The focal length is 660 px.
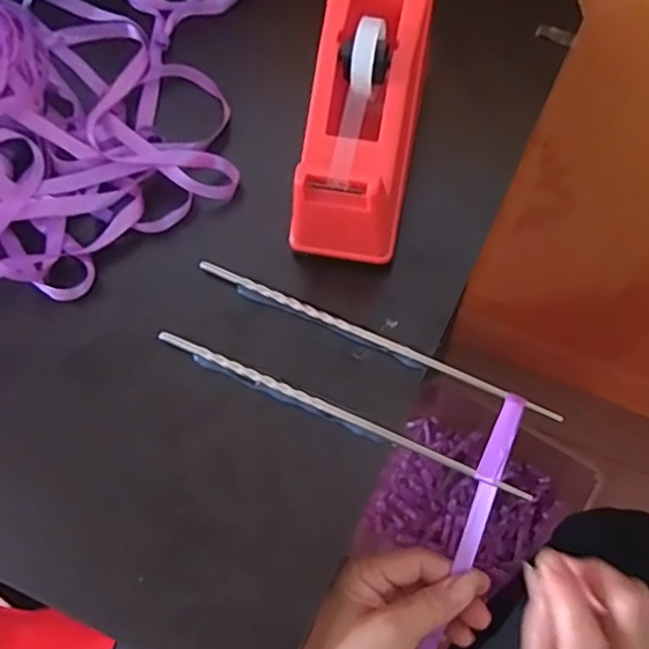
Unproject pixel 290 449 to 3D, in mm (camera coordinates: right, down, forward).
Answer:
(-17, 69, 356)

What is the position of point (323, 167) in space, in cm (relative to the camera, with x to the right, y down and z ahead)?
(0.1, -7.9, 35.2)

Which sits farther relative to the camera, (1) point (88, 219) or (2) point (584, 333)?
(2) point (584, 333)

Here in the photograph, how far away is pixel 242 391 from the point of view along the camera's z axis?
1.222 feet

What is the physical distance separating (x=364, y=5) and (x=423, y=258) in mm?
144

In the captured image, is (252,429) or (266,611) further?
(252,429)

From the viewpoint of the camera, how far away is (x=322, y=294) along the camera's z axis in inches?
15.46

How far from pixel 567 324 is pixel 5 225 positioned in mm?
738

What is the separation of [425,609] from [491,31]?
1.266 feet

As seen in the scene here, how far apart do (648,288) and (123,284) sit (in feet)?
2.06

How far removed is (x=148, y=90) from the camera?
18.14 inches

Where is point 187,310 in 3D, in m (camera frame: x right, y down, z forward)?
(-0.079, -0.007, 0.399)

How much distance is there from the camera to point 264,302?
0.39 metres

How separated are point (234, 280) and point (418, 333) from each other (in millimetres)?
113

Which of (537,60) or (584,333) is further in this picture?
(584,333)

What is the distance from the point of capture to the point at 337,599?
1.128ft

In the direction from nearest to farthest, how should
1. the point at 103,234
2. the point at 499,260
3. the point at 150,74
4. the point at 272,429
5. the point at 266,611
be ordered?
the point at 266,611
the point at 272,429
the point at 103,234
the point at 150,74
the point at 499,260

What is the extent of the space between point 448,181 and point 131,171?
0.20 metres

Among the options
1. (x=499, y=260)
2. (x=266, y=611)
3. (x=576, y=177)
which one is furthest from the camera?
(x=499, y=260)

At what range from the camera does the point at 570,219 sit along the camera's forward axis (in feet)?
2.44

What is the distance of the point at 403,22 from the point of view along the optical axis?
38.2 centimetres

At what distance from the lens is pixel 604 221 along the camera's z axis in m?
0.72

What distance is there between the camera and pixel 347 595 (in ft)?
1.13
